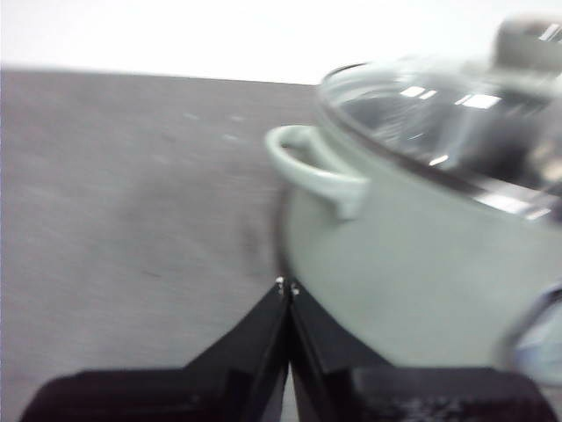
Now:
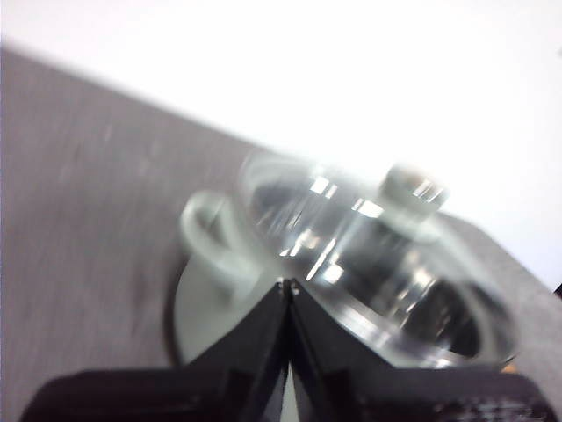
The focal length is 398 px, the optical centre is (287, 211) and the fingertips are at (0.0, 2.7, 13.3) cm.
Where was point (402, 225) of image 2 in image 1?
[532, 85]
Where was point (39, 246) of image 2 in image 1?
[149, 224]
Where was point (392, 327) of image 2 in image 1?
[553, 199]
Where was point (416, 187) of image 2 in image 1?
[542, 32]
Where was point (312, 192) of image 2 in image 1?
[406, 98]
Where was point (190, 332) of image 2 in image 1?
[306, 260]
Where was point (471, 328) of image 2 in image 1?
out of view
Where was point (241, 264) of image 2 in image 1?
[344, 176]
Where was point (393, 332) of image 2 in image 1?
[555, 205]
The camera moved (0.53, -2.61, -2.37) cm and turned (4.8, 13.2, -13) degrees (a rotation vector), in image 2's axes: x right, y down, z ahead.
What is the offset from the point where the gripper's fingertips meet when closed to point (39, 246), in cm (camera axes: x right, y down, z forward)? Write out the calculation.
Match in image 1: (149, 224)
Lens distortion: small
Without the rotation = (149, 224) rotated by (-4.8, -13.2, 13) degrees = (32, 214)
Disparity in y = 214 − 246 = -32 px
Pixels from centre = 214 − 211 = 3 px
Depth = (focal length × move down − pixels from centre × move ahead) / disparity = (398 × (-2.61) − 3 × (-2.37)) / (-32) = (-1038.78 − (-7.11)) / (-32) = -1031.67 / (-32) = 32.2 cm
Right of the camera ≈ -19.9 cm
Down from the camera ≈ 2.8 cm
From the fingertips = (right, down, depth) − fingertips = (-19.9, 2.8, 32.2) − (0.0, 2.7, 13.3) = (-19.9, 0.1, 18.9) cm
Would closing now pinch that exact spot? no
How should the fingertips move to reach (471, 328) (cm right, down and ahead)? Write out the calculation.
Match in image 1: out of view, so can't triangulate
Depth ≈ 31.2 cm
Right of the camera = (x − centre x) × depth / focal length = (471 − 287) × 31.2 / 398 = 14.4 cm
Down from the camera = (y − centre y) × depth / focal length = (328 − 211) × 31.2 / 398 = 9.2 cm
From the fingertips = (right, down, depth) − fingertips = (14.4, 9.2, 31.2) − (0.0, 2.7, 13.3) = (14.4, 6.5, 17.9) cm
Would closing now pinch that exact spot? no
